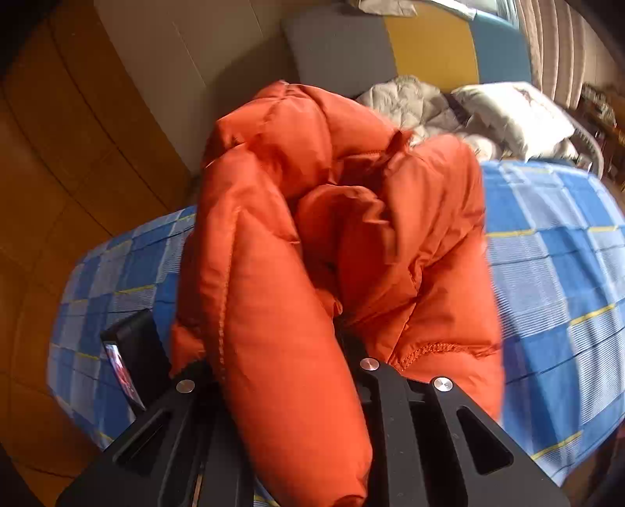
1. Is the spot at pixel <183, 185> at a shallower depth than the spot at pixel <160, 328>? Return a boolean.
False
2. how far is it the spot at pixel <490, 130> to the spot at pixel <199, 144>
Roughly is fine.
144 cm.
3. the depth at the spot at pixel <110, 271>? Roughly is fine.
43 cm.
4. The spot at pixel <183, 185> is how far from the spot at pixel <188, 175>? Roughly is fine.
10 cm.
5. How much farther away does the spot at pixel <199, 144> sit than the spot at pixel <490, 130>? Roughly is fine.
72 cm.
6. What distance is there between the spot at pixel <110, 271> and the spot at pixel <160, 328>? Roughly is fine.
30 cm.
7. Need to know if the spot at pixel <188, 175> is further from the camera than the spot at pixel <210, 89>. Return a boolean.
True
